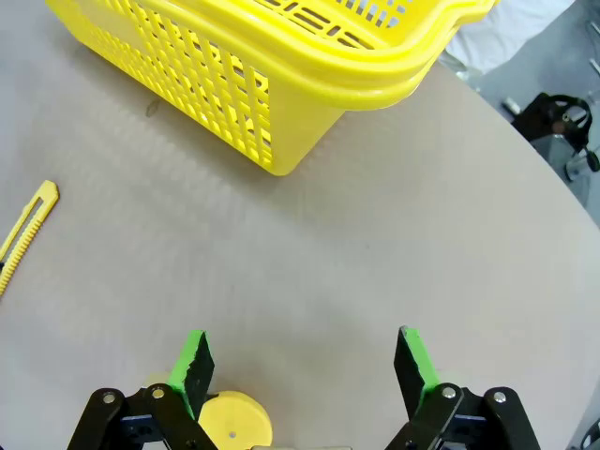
> Report the depth value at point (x=105, y=60). Use mm. Just the number.
265
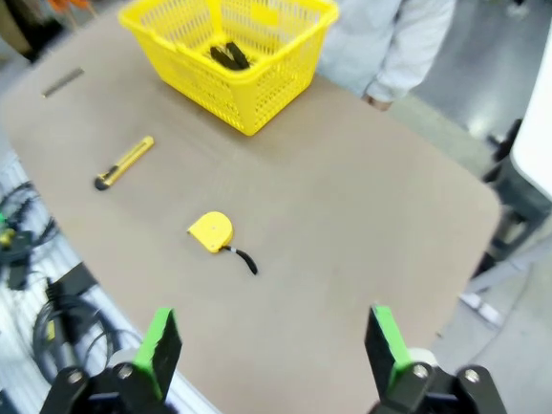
> Report the depth value at point (x=481, y=207). Use mm. Just the number.
565
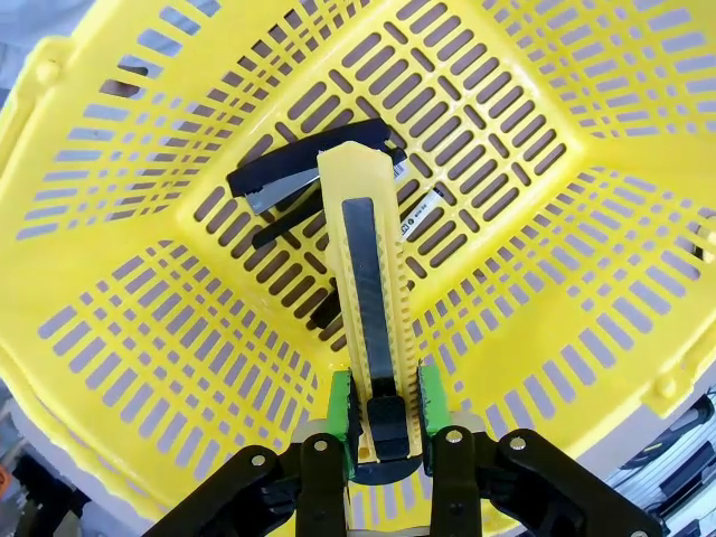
> Report the depth value at point (x=185, y=26). Use mm. Just the number.
128
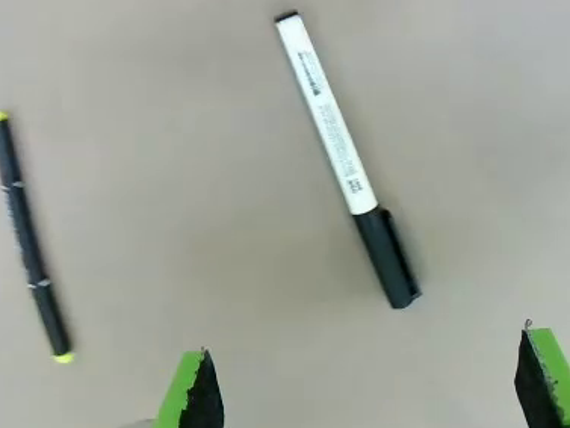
> Report the depth value at point (x=38, y=412). Use mm. Just the number.
298
